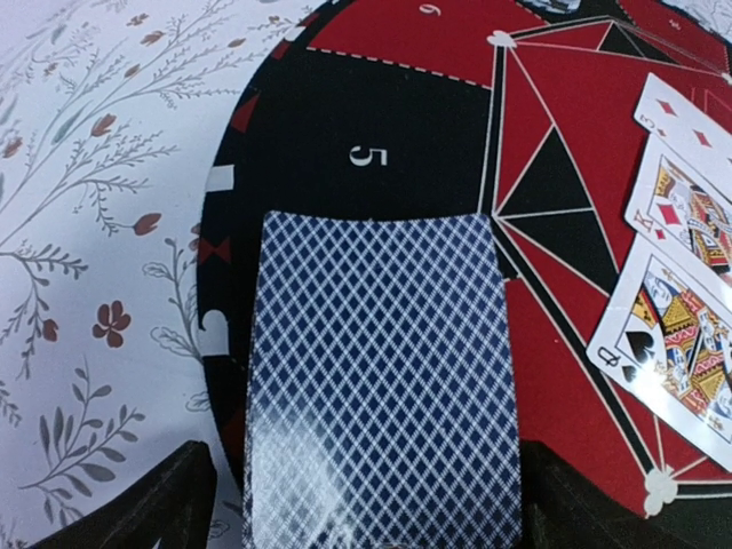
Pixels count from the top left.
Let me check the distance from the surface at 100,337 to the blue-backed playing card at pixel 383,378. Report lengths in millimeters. approximately 99 mm
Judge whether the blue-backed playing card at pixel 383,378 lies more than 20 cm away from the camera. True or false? false
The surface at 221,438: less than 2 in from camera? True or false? false
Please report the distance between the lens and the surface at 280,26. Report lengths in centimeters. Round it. approximately 18 cm
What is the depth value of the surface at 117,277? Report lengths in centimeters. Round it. approximately 12 cm
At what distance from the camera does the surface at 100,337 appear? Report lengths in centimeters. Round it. approximately 11 cm
